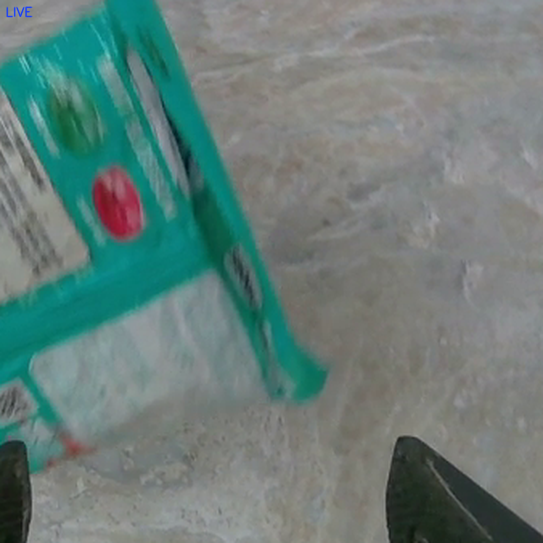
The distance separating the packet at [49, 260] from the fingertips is 7.5 centimeters.
